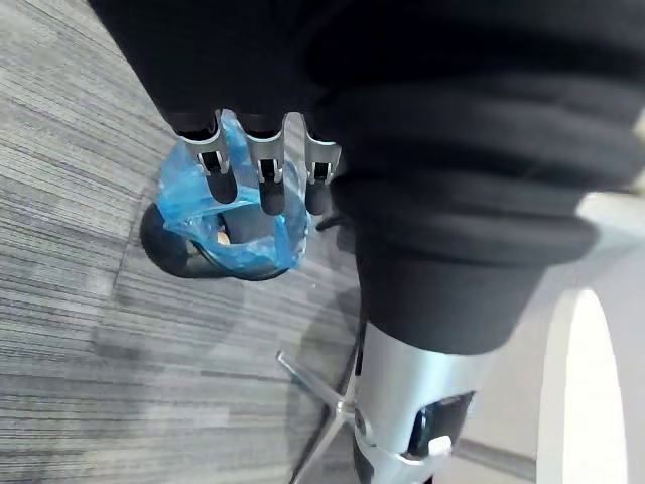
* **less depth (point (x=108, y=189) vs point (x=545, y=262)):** point (x=545, y=262)
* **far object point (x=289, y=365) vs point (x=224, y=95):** point (x=289, y=365)
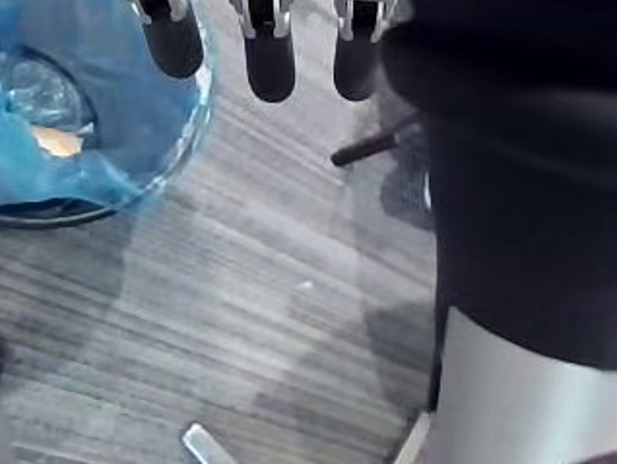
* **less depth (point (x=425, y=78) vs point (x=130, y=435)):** point (x=425, y=78)
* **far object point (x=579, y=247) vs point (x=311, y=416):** point (x=311, y=416)
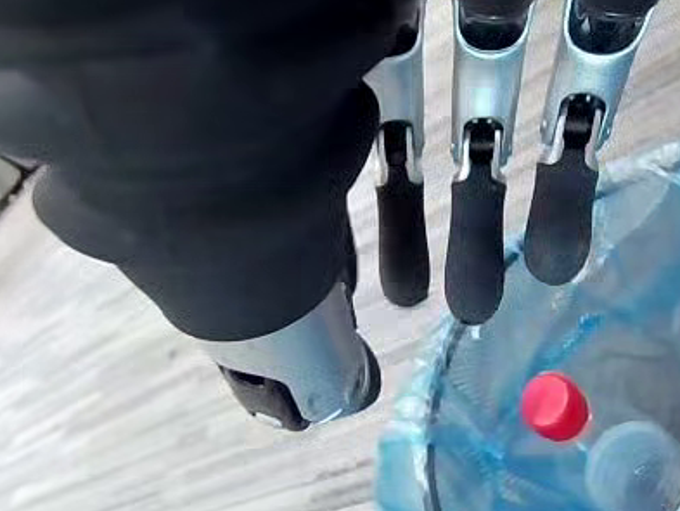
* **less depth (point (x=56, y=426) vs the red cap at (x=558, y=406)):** the red cap at (x=558, y=406)
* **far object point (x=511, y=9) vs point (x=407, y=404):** point (x=407, y=404)
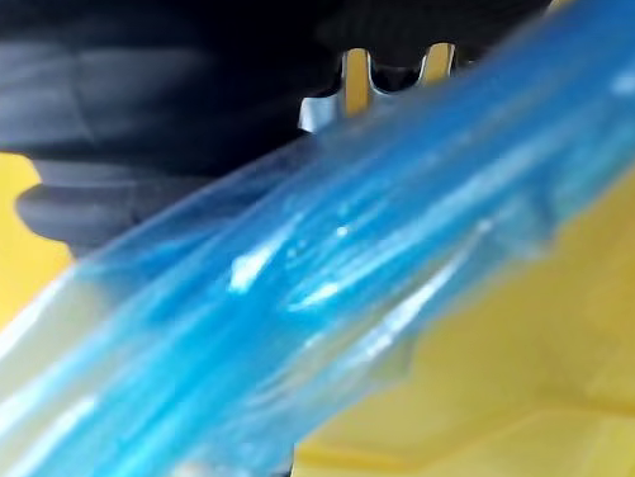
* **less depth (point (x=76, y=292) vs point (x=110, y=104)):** point (x=110, y=104)
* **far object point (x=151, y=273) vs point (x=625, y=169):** point (x=625, y=169)
